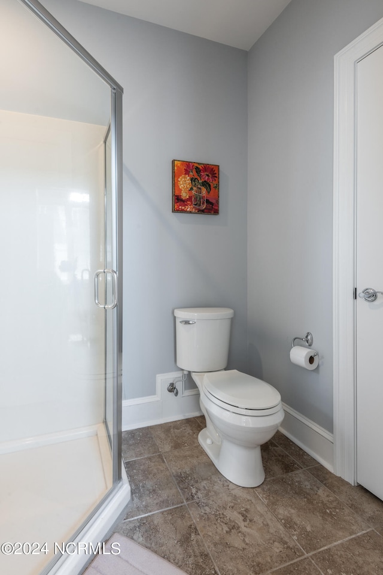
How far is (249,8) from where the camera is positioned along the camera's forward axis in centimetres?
186

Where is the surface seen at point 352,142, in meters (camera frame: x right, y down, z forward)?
(0.75, -0.67, 1.42)

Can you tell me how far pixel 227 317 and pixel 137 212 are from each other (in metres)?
0.89

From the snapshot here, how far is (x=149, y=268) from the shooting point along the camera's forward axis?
2.03 meters

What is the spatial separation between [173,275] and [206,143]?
967mm

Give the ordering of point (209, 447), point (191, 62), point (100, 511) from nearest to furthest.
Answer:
point (100, 511), point (209, 447), point (191, 62)

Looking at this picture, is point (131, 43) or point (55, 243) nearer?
point (55, 243)

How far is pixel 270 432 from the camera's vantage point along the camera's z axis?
54.2 inches

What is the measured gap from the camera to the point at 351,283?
4.74 ft

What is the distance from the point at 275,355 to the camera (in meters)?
2.01

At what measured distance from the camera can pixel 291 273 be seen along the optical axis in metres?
1.86

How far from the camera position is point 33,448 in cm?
141

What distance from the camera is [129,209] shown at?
6.45 ft

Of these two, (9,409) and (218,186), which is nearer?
(9,409)

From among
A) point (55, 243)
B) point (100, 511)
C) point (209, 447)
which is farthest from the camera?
point (209, 447)

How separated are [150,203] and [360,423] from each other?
1704 millimetres

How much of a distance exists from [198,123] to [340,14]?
0.95m

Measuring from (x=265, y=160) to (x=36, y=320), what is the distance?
174 cm

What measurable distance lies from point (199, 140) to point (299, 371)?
166 cm

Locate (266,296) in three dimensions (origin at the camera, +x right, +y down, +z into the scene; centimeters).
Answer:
(52, 6, 211)

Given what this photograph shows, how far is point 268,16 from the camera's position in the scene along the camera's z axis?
1929 mm

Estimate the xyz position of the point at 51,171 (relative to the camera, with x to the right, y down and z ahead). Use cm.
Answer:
(-66, -55, 143)
